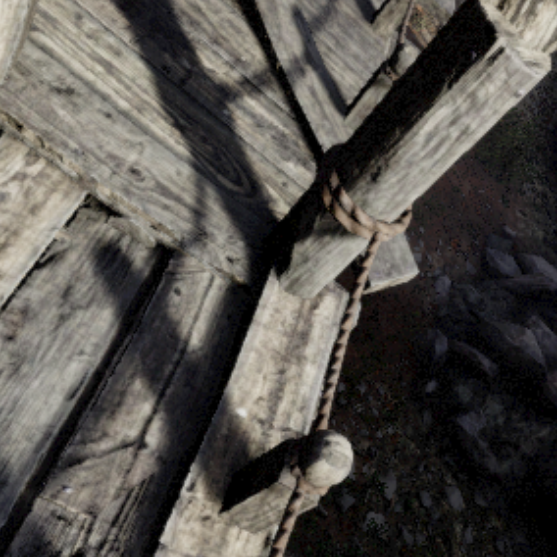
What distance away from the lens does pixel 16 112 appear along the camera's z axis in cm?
288

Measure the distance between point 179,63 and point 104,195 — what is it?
1.19m

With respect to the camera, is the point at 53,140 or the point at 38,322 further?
the point at 53,140

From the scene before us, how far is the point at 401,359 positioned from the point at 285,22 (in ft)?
13.0

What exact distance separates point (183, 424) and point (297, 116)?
237cm

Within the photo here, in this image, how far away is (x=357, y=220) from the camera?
9.40ft

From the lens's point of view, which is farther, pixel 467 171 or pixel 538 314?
pixel 467 171

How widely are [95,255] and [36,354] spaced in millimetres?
599

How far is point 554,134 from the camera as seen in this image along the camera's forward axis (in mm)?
12007

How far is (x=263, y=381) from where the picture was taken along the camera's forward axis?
309 cm

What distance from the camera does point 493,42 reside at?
2204 millimetres

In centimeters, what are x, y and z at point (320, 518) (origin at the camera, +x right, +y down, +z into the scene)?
(36, 211, 567)

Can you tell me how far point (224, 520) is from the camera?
2693 mm

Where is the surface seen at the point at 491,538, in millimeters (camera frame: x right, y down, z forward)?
(2117, 2587, 6497)

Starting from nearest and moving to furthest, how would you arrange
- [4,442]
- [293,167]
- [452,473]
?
[4,442]
[293,167]
[452,473]

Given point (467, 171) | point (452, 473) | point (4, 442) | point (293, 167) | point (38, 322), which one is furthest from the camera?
point (467, 171)

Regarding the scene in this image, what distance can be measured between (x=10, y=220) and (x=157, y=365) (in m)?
0.96

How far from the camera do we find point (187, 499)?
2647 millimetres

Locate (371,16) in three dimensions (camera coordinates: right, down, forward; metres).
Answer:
(0.83, -2.38, 5.63)

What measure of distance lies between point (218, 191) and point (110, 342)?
1.11 m

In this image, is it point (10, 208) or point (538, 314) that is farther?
point (538, 314)

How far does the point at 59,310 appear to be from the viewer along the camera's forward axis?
283 cm

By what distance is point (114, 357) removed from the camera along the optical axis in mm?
2868
